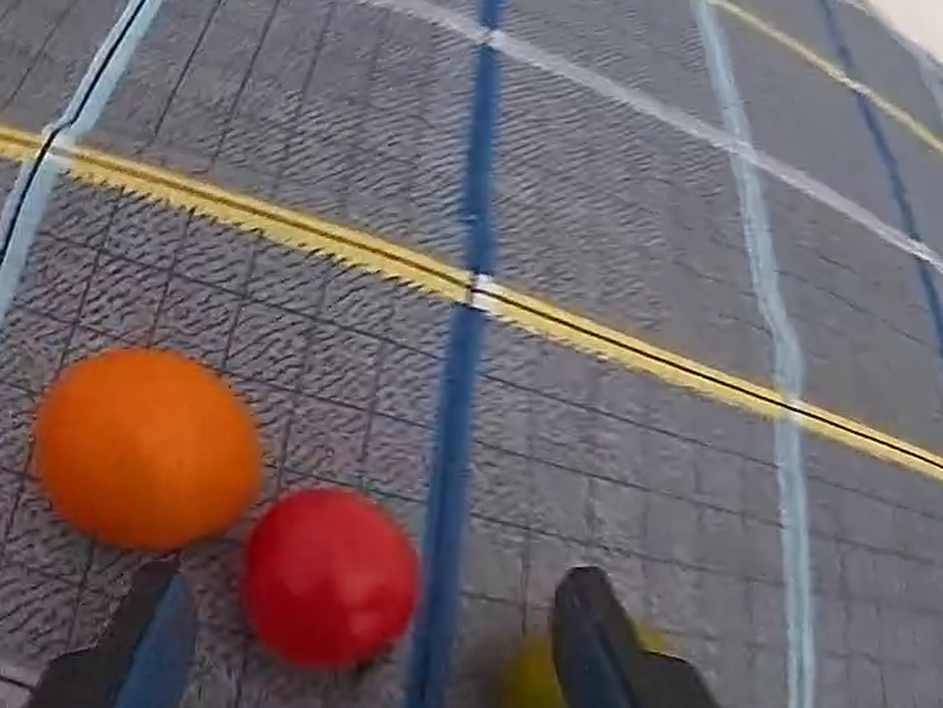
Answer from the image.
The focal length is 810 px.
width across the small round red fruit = 3.0 centimeters
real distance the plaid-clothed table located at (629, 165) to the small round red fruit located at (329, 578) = 17.2 centimeters
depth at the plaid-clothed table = 23.9 centimeters
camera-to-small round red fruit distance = 12.9 centimeters
